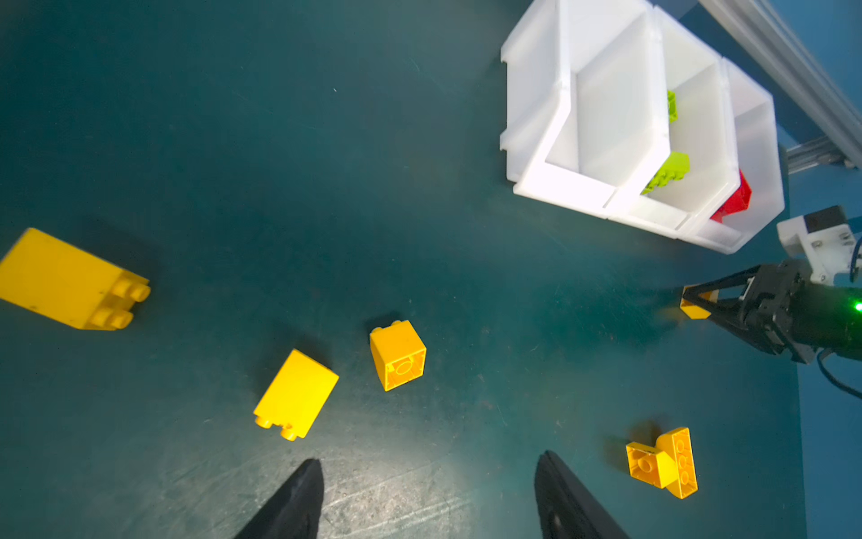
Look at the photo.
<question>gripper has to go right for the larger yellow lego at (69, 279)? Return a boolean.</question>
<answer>false</answer>
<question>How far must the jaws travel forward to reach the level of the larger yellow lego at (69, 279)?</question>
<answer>~6.5 cm</answer>
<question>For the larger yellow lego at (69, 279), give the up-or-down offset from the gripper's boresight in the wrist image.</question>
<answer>up: 2.4 cm</answer>
